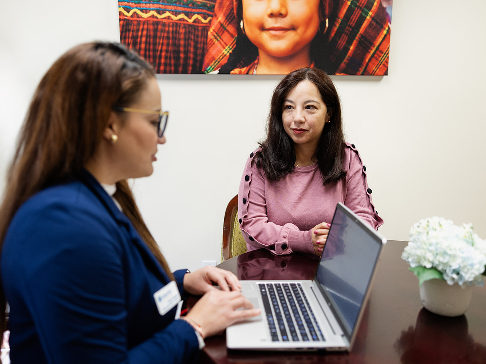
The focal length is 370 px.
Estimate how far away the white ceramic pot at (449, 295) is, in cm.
97.4
